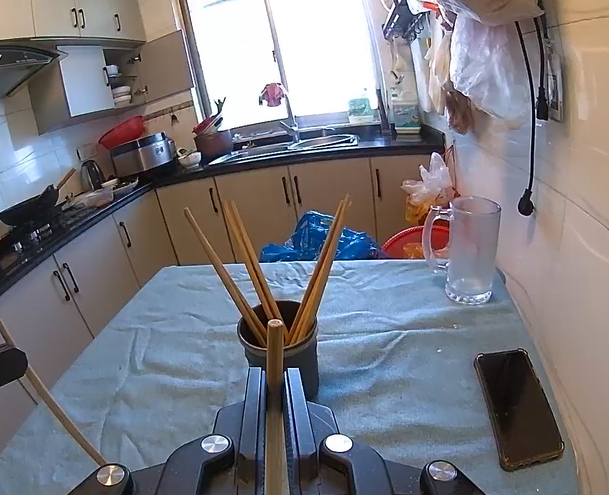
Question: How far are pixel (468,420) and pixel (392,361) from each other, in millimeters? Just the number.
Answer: 127

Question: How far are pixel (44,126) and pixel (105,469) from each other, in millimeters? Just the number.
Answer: 1982

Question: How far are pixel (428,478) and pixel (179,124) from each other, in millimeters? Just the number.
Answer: 2288

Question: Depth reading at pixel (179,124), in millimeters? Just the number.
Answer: 2000

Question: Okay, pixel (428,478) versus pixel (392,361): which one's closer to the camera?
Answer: pixel (428,478)

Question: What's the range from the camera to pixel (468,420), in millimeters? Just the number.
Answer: 296

